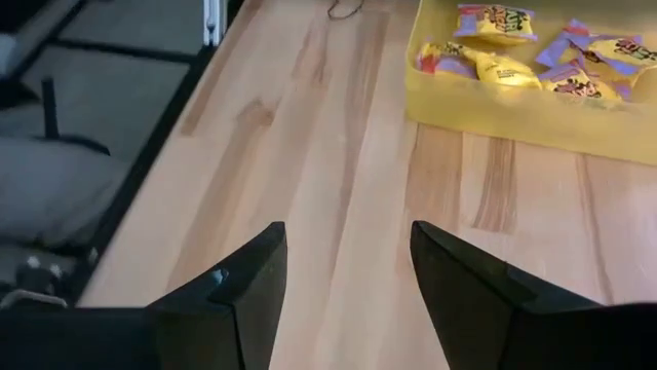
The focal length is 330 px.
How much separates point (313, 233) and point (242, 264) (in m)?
0.193

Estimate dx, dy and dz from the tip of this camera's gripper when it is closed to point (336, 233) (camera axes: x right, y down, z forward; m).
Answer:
(-0.003, 0.021, 0.156)

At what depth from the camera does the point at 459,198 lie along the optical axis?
0.270 metres

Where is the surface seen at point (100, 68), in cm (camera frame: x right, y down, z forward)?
(-113.9, -57.7, 166.8)

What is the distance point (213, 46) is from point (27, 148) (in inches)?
15.52

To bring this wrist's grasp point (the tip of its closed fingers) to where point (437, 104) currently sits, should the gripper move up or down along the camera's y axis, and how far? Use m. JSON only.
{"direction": "up", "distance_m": 0.084}

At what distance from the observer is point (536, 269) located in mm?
239

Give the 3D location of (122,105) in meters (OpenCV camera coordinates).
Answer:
(-0.930, -0.354, 1.517)

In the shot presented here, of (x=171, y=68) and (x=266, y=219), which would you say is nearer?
(x=266, y=219)

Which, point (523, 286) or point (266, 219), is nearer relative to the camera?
point (523, 286)

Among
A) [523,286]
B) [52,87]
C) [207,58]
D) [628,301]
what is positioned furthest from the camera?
[52,87]

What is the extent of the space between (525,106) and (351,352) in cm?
22.0

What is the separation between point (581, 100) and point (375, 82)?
0.174 m

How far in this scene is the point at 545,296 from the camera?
6.3 centimetres

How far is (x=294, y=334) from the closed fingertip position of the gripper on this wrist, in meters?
0.154

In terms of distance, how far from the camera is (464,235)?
255mm

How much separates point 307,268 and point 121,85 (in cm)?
173.2

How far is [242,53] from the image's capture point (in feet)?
1.236

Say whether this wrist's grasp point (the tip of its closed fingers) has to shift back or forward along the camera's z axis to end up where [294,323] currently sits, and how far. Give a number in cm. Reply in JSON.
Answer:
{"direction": "forward", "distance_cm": 12.6}

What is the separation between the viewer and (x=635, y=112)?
0.758 ft

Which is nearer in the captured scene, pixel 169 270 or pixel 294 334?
pixel 294 334

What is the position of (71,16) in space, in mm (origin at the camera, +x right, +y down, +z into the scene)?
(-1478, -962, 1919)

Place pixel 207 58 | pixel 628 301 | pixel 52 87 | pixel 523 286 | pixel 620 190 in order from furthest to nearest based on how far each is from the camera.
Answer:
pixel 52 87, pixel 207 58, pixel 620 190, pixel 628 301, pixel 523 286

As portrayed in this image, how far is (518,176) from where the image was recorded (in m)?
0.275

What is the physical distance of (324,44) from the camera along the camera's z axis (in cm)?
37.4

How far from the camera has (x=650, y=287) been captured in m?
0.227

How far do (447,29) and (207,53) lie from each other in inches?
10.42
